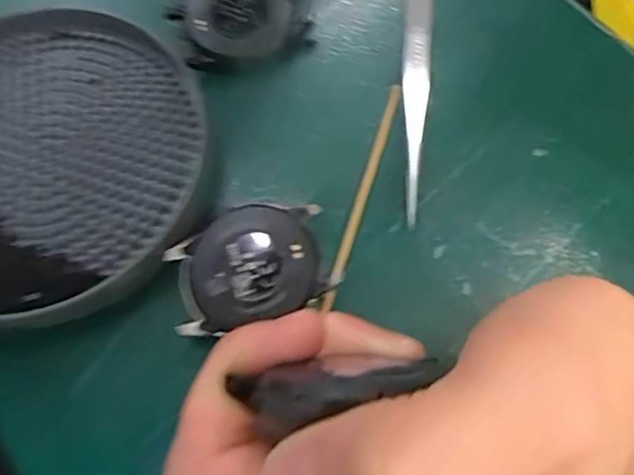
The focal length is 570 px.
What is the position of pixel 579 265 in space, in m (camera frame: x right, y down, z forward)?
(0.091, 0.010, 0.193)

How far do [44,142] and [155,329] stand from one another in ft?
0.260

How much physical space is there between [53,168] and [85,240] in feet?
0.102

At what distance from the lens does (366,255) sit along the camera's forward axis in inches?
7.87

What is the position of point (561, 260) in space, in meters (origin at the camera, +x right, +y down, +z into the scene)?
(0.085, 0.008, 0.193)

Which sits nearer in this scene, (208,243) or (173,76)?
(208,243)

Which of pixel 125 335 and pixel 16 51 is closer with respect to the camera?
pixel 125 335

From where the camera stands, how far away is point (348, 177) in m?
0.206

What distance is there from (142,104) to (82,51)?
3.3 cm

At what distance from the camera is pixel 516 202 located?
7.90 inches

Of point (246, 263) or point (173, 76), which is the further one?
point (173, 76)

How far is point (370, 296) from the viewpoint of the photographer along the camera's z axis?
19.7 centimetres

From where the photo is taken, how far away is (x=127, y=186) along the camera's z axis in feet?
0.668

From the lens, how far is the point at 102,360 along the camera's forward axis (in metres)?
0.196

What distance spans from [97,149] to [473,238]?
5.43 inches

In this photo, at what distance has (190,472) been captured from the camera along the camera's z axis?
0.120 metres

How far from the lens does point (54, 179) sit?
0.207 meters

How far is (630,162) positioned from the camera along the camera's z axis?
0.203 meters

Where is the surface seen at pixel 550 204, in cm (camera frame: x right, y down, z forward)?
(8.4, -1.2, 19.9)

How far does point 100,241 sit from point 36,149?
0.044 metres

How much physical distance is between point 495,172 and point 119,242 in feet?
0.439
